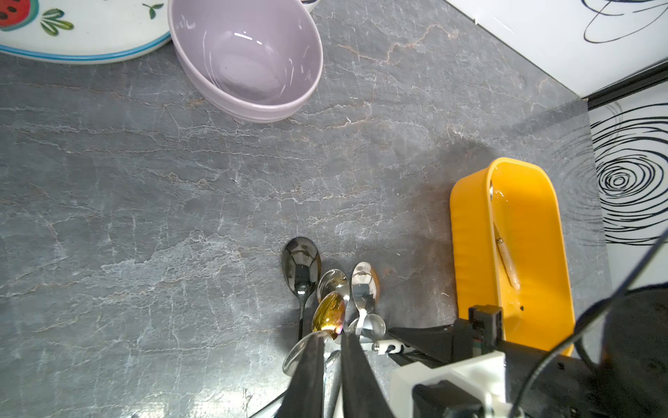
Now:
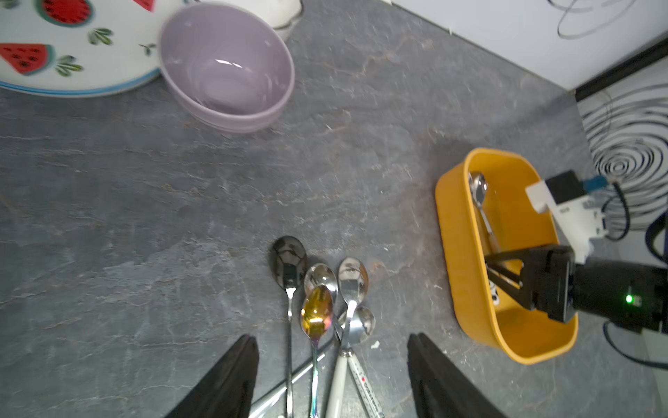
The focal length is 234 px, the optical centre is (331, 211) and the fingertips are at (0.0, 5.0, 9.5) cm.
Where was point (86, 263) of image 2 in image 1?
[81, 260]
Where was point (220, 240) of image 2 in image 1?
[230, 238]
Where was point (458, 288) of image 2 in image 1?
[465, 301]
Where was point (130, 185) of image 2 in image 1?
[131, 173]
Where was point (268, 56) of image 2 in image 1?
[294, 36]
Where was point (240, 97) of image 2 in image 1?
[258, 80]
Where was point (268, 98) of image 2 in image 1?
[290, 86]
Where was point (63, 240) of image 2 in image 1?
[54, 232]
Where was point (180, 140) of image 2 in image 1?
[188, 123]
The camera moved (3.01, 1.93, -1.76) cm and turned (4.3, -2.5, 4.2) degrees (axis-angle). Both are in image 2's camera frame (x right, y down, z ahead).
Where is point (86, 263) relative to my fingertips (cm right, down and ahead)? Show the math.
Match in image 1: (81, 260)
Lens distortion: small
With the camera's turn undone = (81, 260) rotated by (-4.3, 2.5, -4.2) degrees = (102, 294)
Disparity in y = 294 − 263 = 31 px
Pixels from centre = 294 − 211 = 83 px
Depth = (focal length × move down − pixels from centre × move ahead) / disparity = (234 × 1.93 − 83 × (-1.76)) / 31 = (451.62 − (-146.08)) / 31 = 597.7 / 31 = 19.3 cm
Right of the camera ≈ -20.4 cm
Down from the camera ≈ 4.0 cm
From the fingertips = (right, down, depth) − fingertips = (-20.4, 4.0, 19.3) − (0.0, 5.0, 9.5) = (-20.4, -1.0, 9.8) cm
Is that point where the fingertips would close? no
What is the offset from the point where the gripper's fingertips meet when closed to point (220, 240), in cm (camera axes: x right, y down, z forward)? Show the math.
Match in image 1: (230, 238)
Lens distortion: small
With the camera's turn undone = (230, 238) rotated by (-4.3, 2.5, -4.2) degrees = (244, 262)
Disparity in x = 244 − 220 = 24 px
Pixels from centre = 244 − 331 = -87 px
Depth = (focal length × move right − pixels from centre × move ahead) / disparity = (234 × 3.01 − (-87) × (-1.76)) / 24 = (704.34 − 153.12) / 24 = 551.22 / 24 = 23.0 cm
Right of the camera ≈ -10.9 cm
Down from the camera ≈ 2.6 cm
From the fingertips = (right, down, depth) − fingertips = (-10.9, 2.6, 23.0) − (0.0, 5.0, 9.5) = (-10.9, -2.4, 13.5) cm
Is that point where the fingertips would close? no
